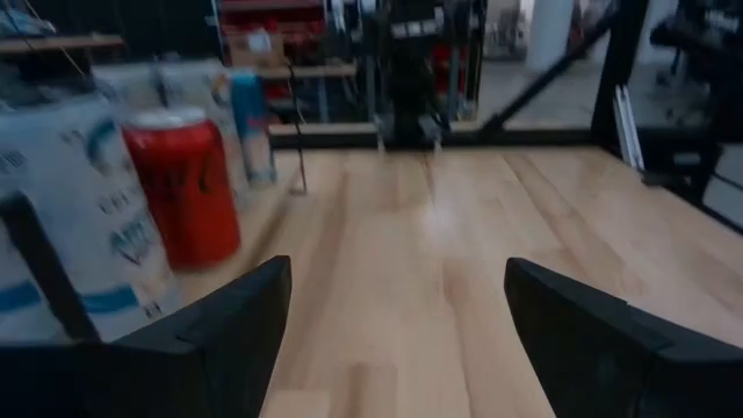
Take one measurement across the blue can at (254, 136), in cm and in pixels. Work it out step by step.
Actual span ~ 13.2 cm
Edge pixels: (243, 71), (263, 183)
Span in pixels = sqrt((263 - 243)**2 + (183 - 71)**2) = 114 px
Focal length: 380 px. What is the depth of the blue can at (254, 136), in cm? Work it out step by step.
Distance = focal length * actual span / span in pixels = 380 * 13.2 / 114 = 44.0 cm
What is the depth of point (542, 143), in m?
0.723
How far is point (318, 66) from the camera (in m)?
2.778
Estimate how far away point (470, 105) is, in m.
2.938
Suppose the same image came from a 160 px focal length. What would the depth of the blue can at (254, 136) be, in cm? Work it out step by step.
Distance = focal length * actual span / span in pixels = 160 * 13.2 / 114 = 18.5 cm
